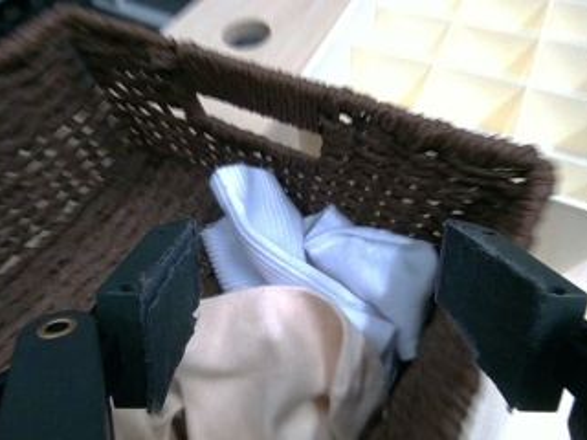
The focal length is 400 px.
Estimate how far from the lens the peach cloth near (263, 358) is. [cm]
16.2
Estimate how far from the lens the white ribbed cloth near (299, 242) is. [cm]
21.7
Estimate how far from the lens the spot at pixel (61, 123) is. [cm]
24.7
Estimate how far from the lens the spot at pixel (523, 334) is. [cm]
7.0
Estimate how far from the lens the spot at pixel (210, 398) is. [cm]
16.5
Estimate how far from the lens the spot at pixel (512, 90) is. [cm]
28.8
